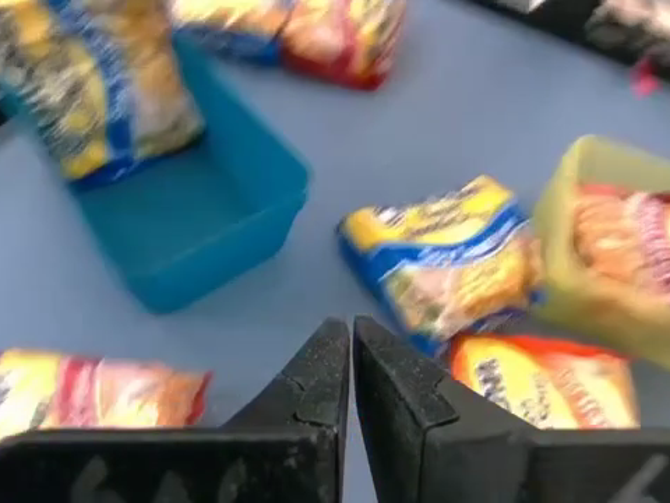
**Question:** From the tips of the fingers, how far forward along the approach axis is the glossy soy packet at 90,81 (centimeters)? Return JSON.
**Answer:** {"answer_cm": 20.7}

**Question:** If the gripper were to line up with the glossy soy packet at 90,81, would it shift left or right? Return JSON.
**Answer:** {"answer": "left"}

